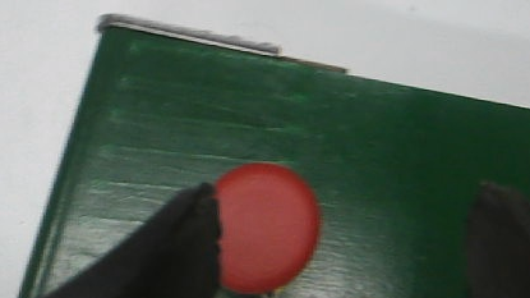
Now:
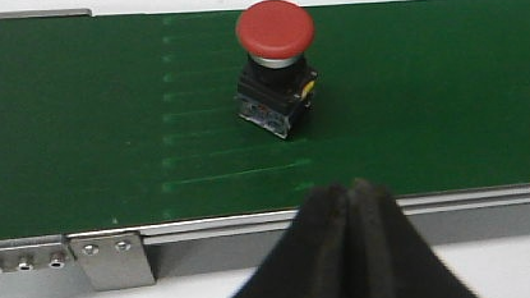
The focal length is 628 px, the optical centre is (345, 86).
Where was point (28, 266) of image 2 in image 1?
out of view
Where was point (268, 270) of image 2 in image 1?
on the gripper
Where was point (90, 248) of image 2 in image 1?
out of view
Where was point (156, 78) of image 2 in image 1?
[353, 187]
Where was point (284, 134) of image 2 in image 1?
out of view
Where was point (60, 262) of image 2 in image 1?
out of view
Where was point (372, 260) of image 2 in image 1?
on the gripper
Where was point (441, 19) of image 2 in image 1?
out of view
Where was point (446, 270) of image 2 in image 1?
on the gripper
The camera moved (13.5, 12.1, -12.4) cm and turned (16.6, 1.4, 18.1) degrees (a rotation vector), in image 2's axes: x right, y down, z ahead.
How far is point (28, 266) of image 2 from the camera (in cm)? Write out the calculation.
Match in image 1: out of view, so can't triangulate
Estimated depth ≈ 31.4 cm
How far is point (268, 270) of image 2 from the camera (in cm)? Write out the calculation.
Match in image 1: it moves with the camera, so can't triangulate
Estimated depth ≈ 8.3 cm
